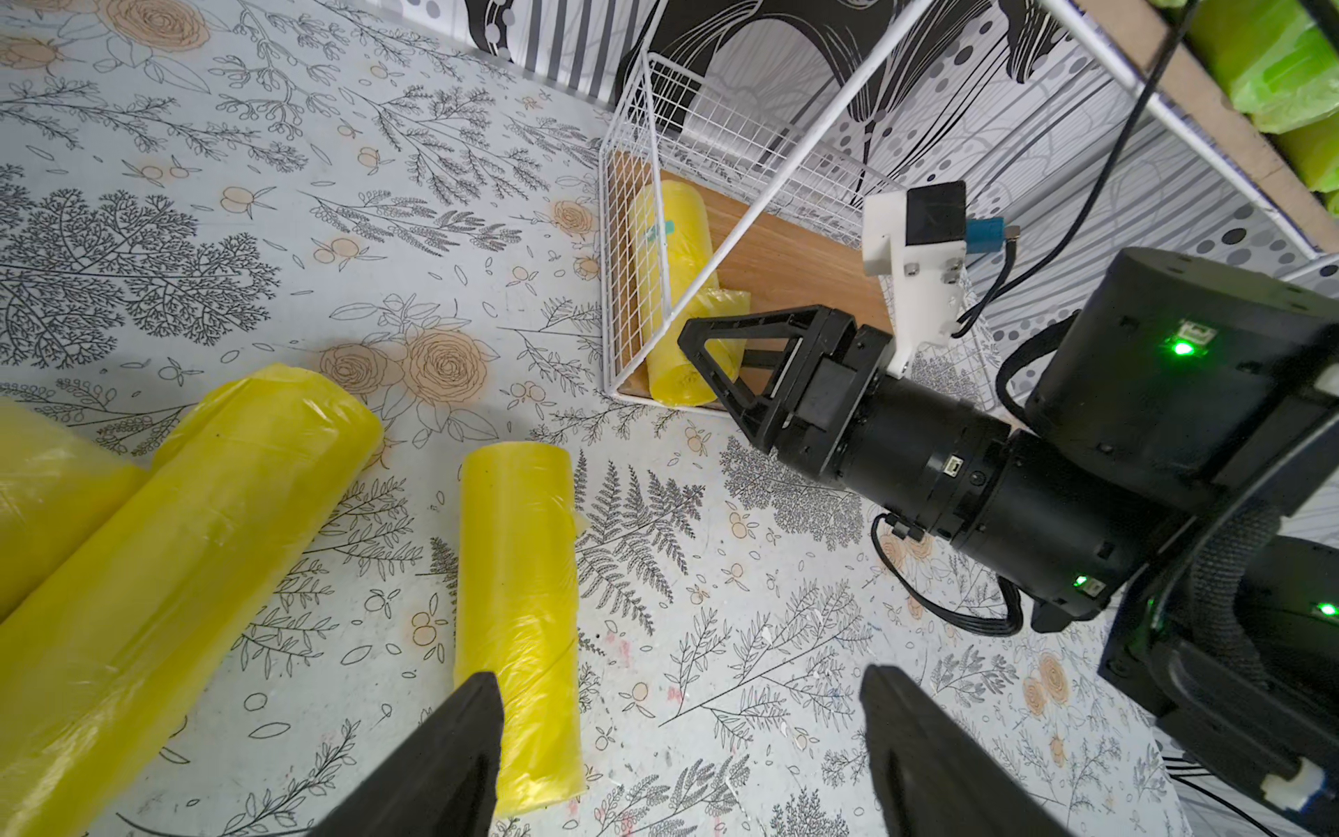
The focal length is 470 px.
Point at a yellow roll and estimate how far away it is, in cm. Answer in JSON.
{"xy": [518, 513], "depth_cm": 20.3}
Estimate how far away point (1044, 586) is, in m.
0.18
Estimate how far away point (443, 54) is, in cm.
32.8
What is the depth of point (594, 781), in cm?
22.0
